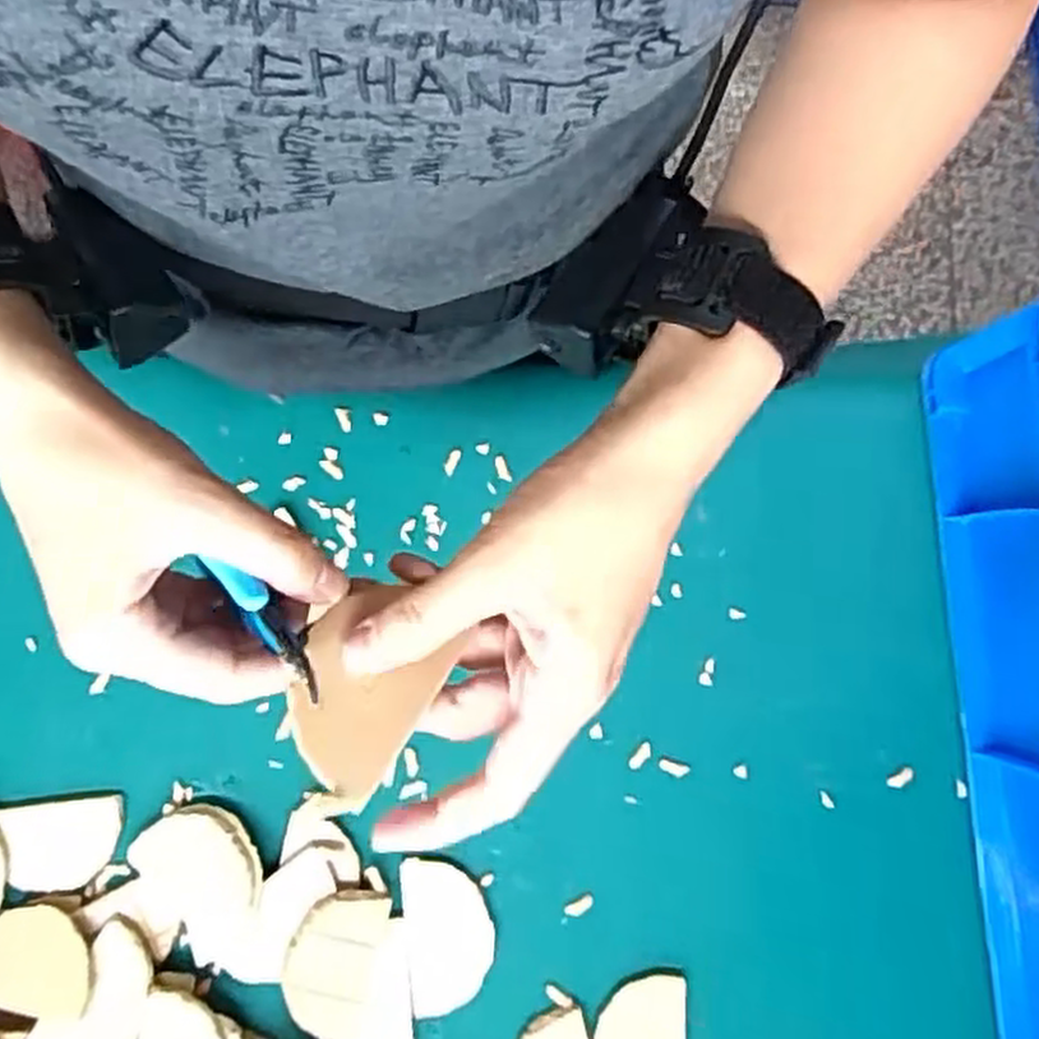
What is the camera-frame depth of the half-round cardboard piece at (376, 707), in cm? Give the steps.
Edge pixels: (406, 589), (303, 762)
True size parallel to the image plane ~ 6.2 cm
Apparent size = sqrt((406 - 303)**2 + (762 - 589)**2) = 201 px
Focal length ~ 900 px
Depth = focal length * true size / apparent size = 900 * 6.2 / 201 = 27.8 cm
